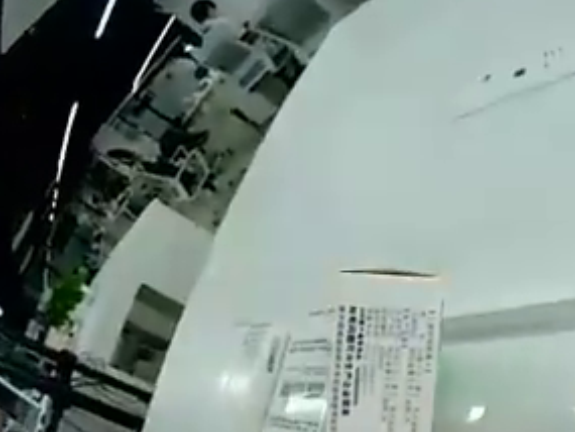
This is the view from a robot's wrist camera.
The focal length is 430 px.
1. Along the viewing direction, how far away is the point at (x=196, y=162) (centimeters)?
roughly 414.3 cm
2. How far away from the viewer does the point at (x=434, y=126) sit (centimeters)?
roughly 30.9 cm
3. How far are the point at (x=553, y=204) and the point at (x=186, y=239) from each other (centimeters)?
roughly 203.7 cm
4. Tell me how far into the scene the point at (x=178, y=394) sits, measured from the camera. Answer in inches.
roughly 16.9 in
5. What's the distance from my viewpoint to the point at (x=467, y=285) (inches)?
roughly 7.7 in
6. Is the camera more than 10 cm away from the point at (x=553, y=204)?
yes
